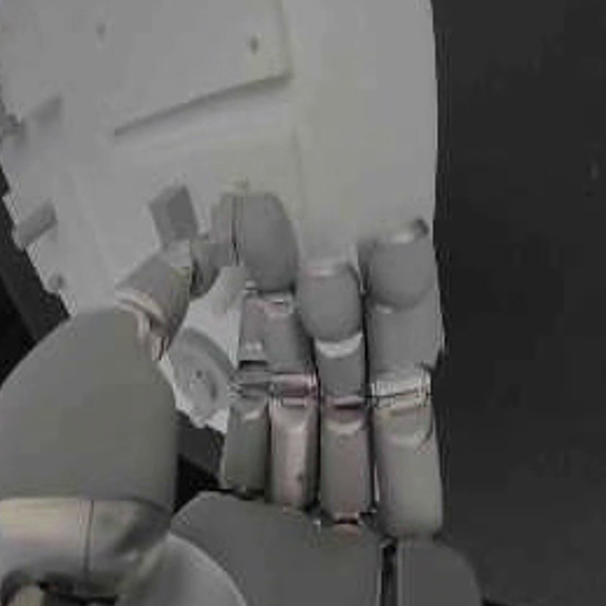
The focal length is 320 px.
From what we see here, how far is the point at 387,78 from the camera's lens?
0.322 feet

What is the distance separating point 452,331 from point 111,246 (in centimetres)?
21.9

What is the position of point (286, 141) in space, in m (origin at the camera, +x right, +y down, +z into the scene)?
(-0.005, -0.049, 0.115)

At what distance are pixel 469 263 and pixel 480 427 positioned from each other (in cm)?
8.4

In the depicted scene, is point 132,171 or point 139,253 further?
point 139,253

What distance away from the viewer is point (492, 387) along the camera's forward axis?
0.147 meters

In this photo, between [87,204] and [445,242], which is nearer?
[445,242]

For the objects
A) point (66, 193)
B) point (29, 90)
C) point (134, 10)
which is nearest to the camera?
point (134, 10)

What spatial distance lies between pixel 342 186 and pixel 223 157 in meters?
0.050

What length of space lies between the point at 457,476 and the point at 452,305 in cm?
11.2

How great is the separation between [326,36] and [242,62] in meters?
0.031

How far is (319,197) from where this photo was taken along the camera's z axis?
130 millimetres

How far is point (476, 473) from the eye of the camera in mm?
183

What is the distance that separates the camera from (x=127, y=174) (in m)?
0.155

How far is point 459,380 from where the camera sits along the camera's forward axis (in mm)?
153

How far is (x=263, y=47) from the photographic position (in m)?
0.098

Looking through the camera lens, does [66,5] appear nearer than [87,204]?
Yes

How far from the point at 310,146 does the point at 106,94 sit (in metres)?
0.107

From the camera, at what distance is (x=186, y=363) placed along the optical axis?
211 mm

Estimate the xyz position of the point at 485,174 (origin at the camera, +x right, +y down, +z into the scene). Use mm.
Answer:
(67, -36, 104)

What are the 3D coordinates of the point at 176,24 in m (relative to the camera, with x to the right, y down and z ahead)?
(-0.044, -0.089, 0.100)

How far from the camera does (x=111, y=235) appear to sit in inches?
7.60

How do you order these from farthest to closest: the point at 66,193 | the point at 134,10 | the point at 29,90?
the point at 66,193 → the point at 29,90 → the point at 134,10
